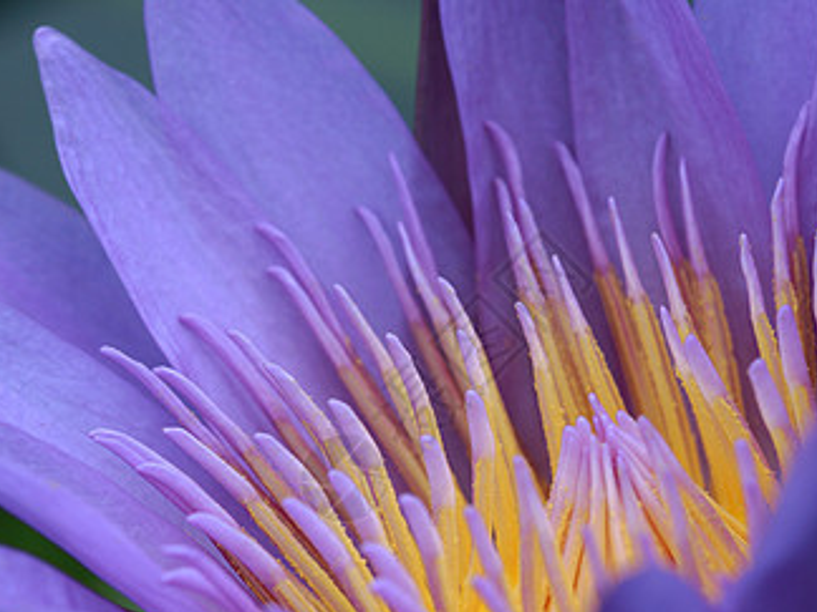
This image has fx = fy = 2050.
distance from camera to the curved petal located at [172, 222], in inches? 4.7 in
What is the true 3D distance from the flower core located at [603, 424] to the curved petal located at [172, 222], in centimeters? 2.8 cm
